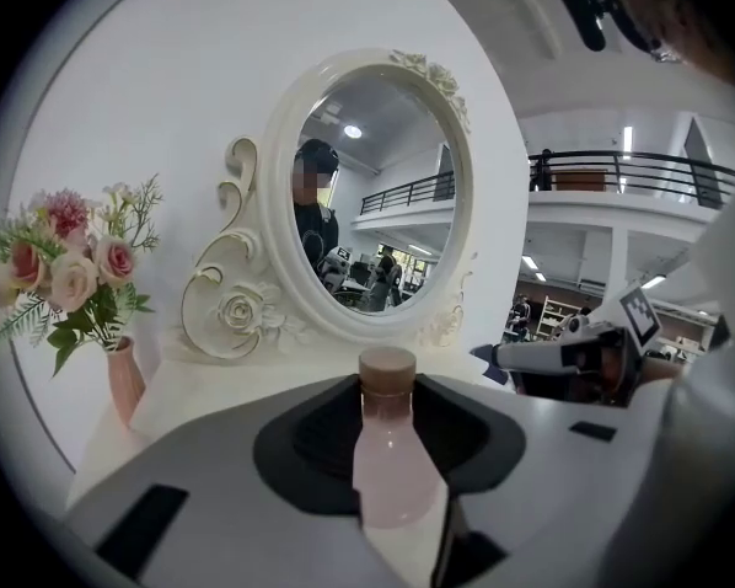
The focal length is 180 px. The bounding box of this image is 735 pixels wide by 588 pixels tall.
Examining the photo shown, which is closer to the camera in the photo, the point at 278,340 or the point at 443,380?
the point at 443,380

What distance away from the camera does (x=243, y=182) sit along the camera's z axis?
0.197 metres

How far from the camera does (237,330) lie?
23.2cm

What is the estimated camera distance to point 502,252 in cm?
71.0

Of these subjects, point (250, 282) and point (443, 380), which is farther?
point (250, 282)

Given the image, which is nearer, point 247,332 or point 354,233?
point 247,332

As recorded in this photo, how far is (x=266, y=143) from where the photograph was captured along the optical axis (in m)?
0.189

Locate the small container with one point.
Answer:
(391, 458)

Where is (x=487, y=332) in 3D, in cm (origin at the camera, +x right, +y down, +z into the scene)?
(60.0, 20.1, 82.1)

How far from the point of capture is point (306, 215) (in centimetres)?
27.9

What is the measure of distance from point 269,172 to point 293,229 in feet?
0.277

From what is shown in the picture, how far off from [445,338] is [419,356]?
0.107 meters

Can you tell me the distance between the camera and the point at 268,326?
26.8cm

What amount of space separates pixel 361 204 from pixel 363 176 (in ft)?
0.193

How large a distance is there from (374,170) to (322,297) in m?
0.280

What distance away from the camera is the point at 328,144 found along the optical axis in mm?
270

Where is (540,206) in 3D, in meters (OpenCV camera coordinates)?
(2.622, -1.330, 1.986)

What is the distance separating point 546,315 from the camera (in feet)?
15.186

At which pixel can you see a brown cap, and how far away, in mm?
(386, 372), 88 mm
